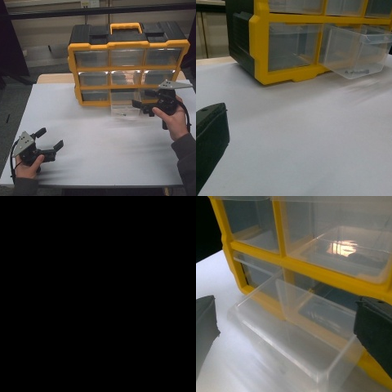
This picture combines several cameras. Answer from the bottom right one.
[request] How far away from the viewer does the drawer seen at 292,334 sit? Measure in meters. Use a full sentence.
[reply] Looking through the camera, the drawer seen at 292,334 is about 0.280 m away.
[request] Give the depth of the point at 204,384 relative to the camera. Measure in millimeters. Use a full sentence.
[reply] The depth of the point at 204,384 is 226 mm.
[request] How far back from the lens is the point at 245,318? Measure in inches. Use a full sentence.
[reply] The estimated depth of the point at 245,318 from the camera is 6.6 in.
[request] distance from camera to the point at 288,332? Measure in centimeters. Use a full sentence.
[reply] The point at 288,332 sits 28.3 cm from the camera.
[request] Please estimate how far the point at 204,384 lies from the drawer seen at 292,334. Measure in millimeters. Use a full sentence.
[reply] The distance of the point at 204,384 from the drawer seen at 292,334 is about 143 mm.
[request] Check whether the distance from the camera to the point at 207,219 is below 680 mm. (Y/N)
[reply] N
